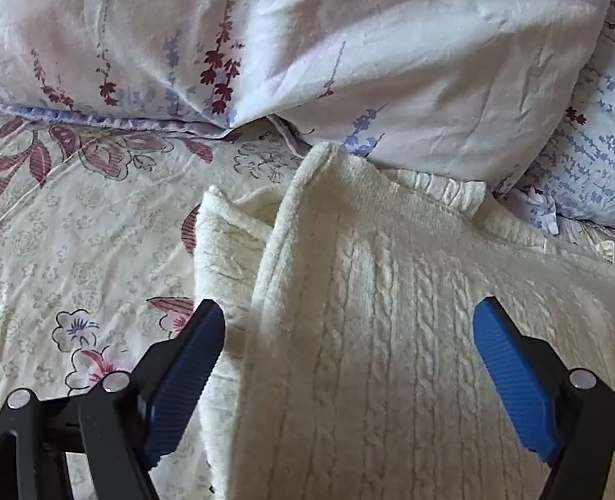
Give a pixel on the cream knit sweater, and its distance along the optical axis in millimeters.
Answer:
(383,360), 130 millimeters

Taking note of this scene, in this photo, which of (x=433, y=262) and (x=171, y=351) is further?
(x=433, y=262)

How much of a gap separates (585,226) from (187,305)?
0.36 m

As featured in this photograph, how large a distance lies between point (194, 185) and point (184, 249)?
0.134 ft

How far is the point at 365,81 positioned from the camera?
0.16 metres

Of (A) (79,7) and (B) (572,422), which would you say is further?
(A) (79,7)

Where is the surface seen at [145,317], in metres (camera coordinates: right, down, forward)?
(-0.064, 0.028, 0.139)

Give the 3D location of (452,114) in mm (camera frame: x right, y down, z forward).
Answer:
(78, -72, 184)

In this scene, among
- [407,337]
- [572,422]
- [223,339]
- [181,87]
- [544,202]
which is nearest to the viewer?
[572,422]

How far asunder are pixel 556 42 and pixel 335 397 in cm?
22.0

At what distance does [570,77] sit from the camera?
0.18m

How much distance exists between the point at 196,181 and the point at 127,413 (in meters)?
0.14

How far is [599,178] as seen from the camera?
0.26 meters

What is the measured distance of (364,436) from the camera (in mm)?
109

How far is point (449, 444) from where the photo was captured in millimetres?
114

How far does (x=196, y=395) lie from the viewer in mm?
90

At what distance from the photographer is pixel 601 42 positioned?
0.20m

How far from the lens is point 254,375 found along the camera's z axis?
0.11 m
